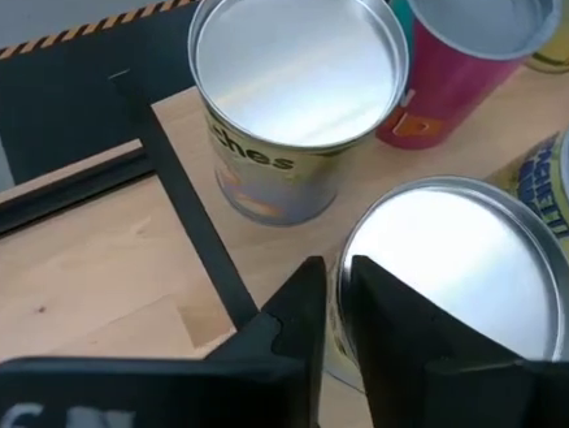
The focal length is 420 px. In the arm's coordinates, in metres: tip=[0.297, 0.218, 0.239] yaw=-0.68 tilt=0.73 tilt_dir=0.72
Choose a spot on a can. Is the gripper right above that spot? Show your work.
Can: at (299, 48)
Spot straight below the gripper: (264, 331)
Offset right in the image: about -0.009 m (measured in the arm's xy plane; from this camera angle, the point appears right of the landing spot)
Offset up in the image: about 0.066 m
Image right, in the arm's axes = (cos(yaw), sin(yaw)) = (cos(-0.68), sin(-0.68)) = (0.778, -0.629)
Image up, in the arm's axes = (-sin(yaw), cos(yaw)) = (0.629, 0.778)
Move = offset right * image right + offset up * image up = -0.009 * (0.778, -0.629) + 0.066 * (0.629, 0.778) = (0.035, 0.057) m
Goal = tip + move = (0.297, 0.218) + (0.035, 0.057) = (0.332, 0.275) m
Distance to move = sqrt(0.035^2 + 0.057^2) = 0.067 m
Lined up (within 0.02 m)? 0.067 >= 0.02, so no
